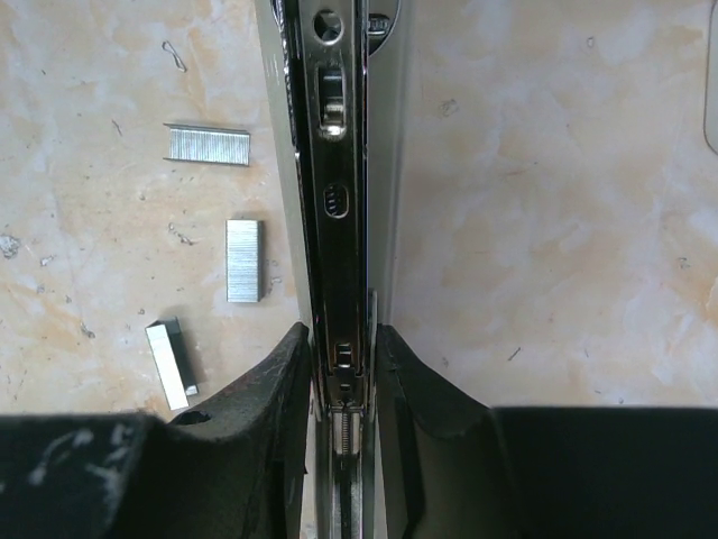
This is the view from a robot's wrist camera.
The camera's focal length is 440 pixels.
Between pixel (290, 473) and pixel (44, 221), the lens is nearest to pixel (290, 473).
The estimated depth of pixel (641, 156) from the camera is 180 mm.
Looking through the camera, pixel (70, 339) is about 172 mm away.
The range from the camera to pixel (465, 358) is 186 mm.
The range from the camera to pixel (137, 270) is 170 mm.
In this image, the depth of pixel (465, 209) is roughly 177 mm.
